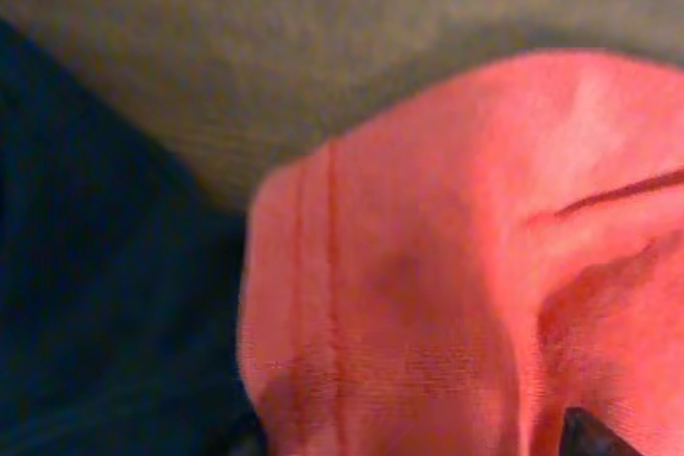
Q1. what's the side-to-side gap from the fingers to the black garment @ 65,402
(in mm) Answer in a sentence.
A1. Compared with the fingertips, the black garment @ 65,402 sits off to the side by 61mm left.

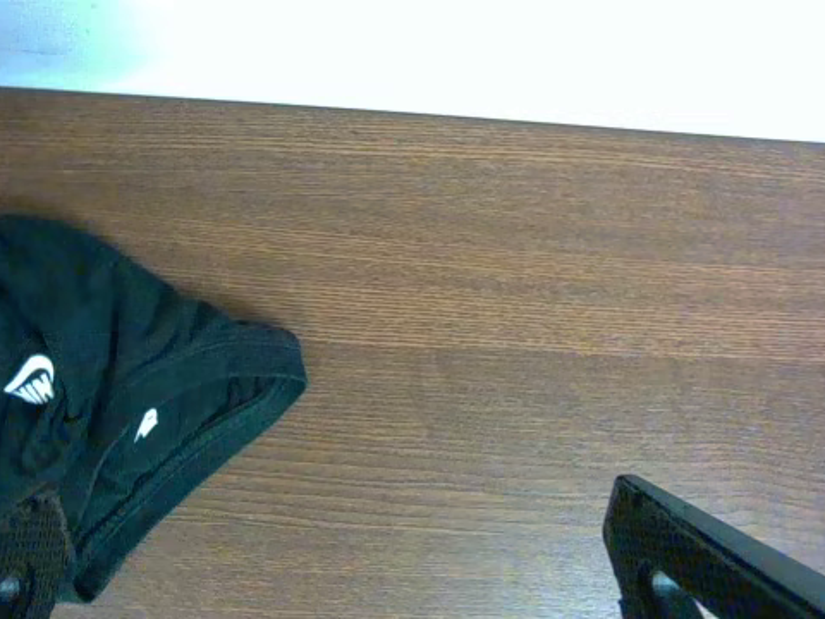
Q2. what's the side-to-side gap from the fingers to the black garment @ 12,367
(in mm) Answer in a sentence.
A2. Compared with the fingertips, the black garment @ 12,367 sits off to the side by 167mm left.

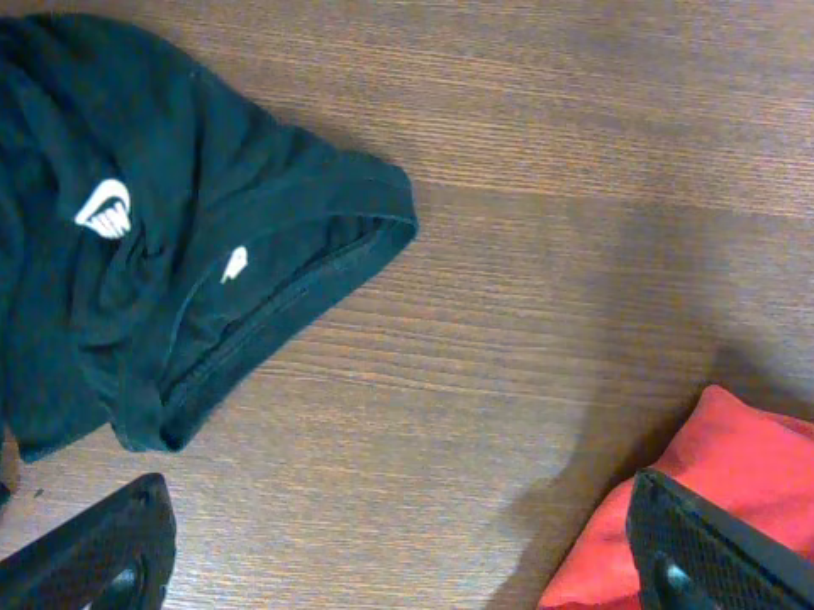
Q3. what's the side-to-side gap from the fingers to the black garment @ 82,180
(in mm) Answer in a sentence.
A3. Compared with the fingertips, the black garment @ 82,180 sits off to the side by 143mm left.

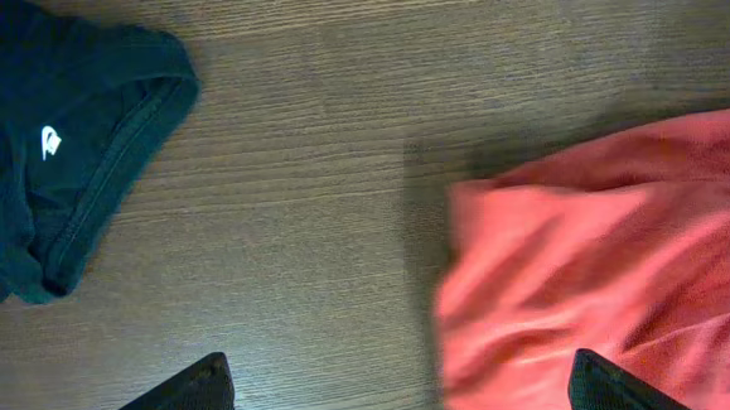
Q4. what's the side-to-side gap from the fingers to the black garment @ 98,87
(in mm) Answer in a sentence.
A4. Compared with the fingertips, the black garment @ 98,87 sits off to the side by 169mm left.

